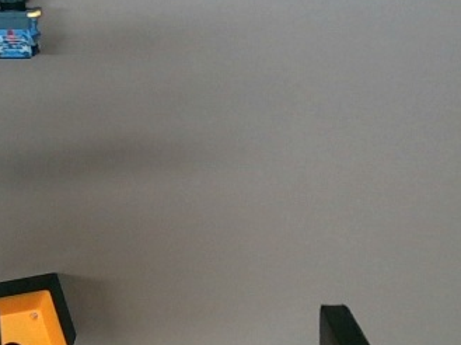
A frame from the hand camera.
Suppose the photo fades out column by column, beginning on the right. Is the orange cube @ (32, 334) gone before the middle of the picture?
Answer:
no
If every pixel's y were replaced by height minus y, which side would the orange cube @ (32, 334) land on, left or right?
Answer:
left
